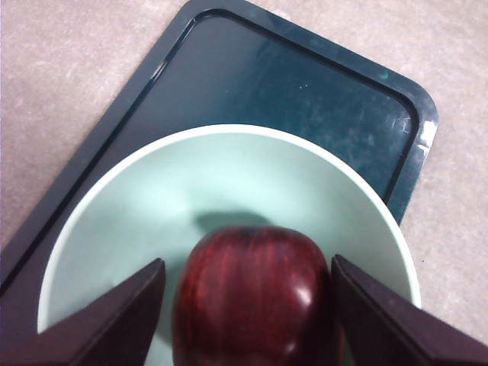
[INFO] wrist frame vert delta from the gripper's centerline to the pale green bowl located at (229, 175): 2 cm up
[INFO] fingers to the pale green bowl located at (229, 175) forward along the gripper's pointing direction: 5 cm
[INFO] lateral correction for the pale green bowl located at (229, 175): 1 cm to the left
[INFO] gripper tip distance to the plum located at (255, 293): 2 cm
